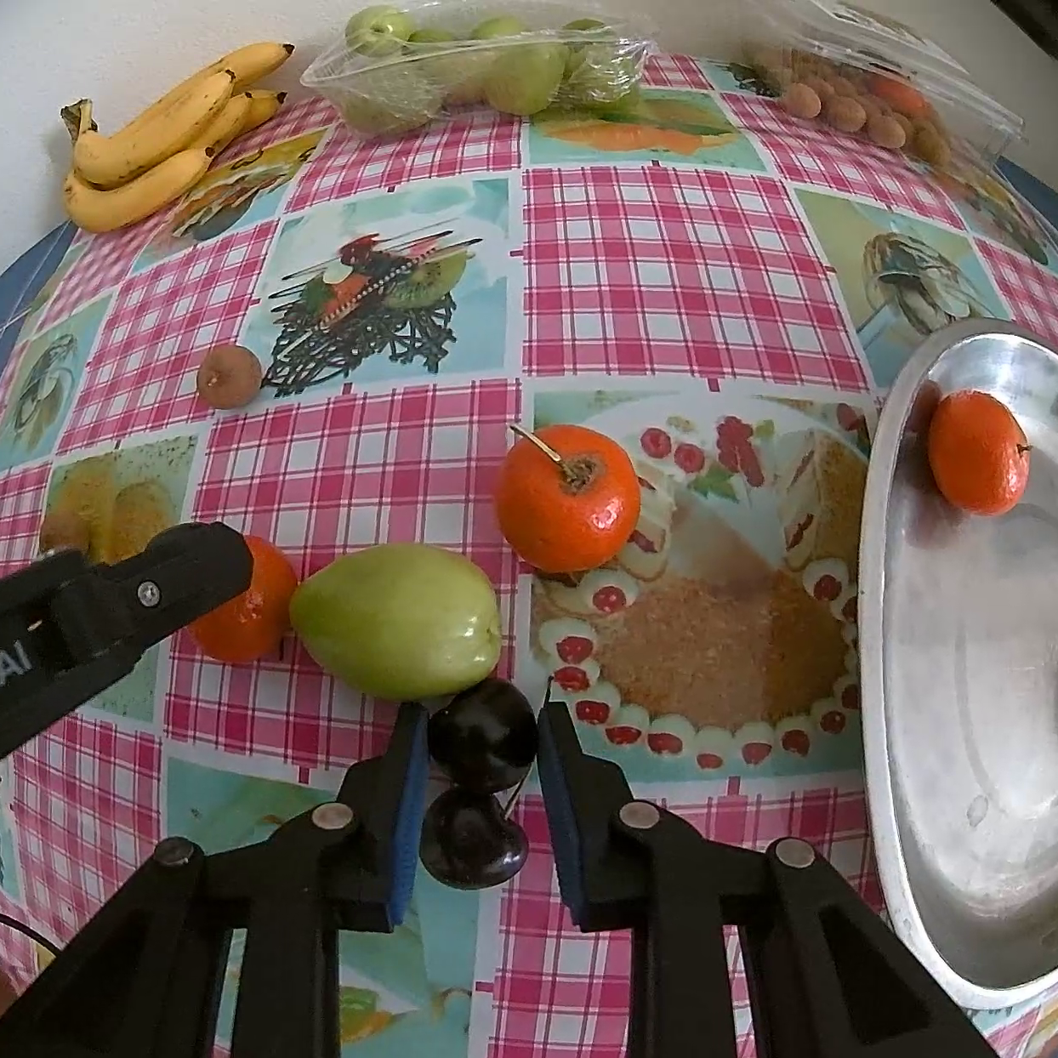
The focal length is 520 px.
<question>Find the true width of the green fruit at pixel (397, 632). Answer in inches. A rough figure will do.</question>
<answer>Approximately 2 inches.</answer>
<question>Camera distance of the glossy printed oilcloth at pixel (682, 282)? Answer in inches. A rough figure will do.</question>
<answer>Approximately 6 inches.</answer>
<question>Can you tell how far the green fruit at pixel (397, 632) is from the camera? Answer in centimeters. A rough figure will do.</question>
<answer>Approximately 11 centimeters.</answer>
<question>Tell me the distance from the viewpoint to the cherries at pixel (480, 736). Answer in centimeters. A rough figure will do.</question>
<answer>Approximately 11 centimeters.</answer>
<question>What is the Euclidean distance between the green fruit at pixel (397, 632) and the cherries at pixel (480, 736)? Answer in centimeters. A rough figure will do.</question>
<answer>Approximately 3 centimeters.</answer>
